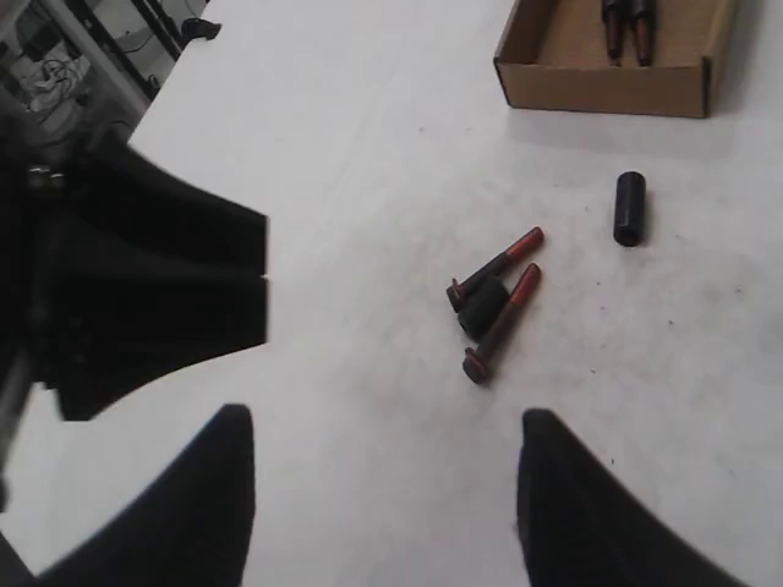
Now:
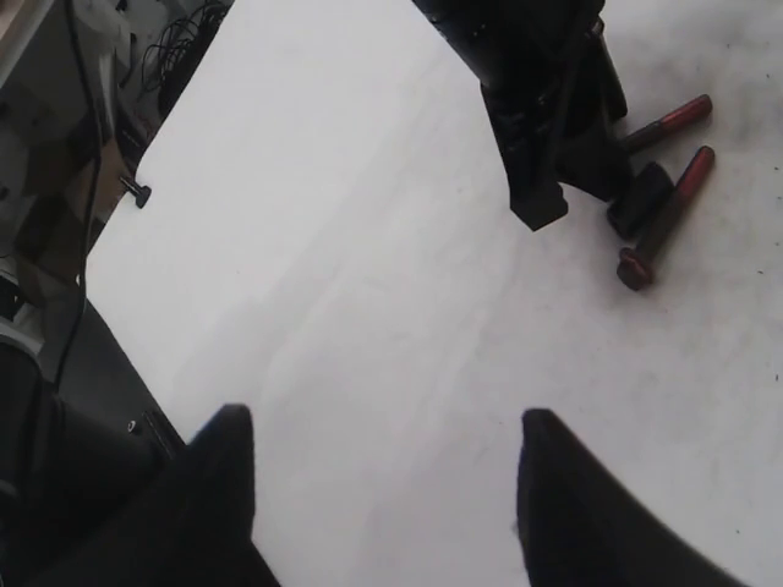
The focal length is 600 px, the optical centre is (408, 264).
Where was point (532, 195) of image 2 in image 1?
moved
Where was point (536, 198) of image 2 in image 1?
moved
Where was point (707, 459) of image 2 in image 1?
hidden
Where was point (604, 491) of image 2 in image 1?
on the gripper
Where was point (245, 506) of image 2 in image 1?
on the gripper
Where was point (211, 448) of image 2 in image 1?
on the gripper
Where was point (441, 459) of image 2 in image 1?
[324, 570]
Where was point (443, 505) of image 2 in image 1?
out of view
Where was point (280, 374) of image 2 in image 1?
hidden
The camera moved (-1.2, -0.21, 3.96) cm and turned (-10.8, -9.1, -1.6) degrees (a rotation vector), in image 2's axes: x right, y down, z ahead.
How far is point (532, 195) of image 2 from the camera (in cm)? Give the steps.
Match in image 1: it moved, so can't triangulate
Depth by eye: about 26.1 cm
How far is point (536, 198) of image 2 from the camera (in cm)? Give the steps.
Match in image 1: it moved, so can't triangulate
Depth by eye: about 26.3 cm
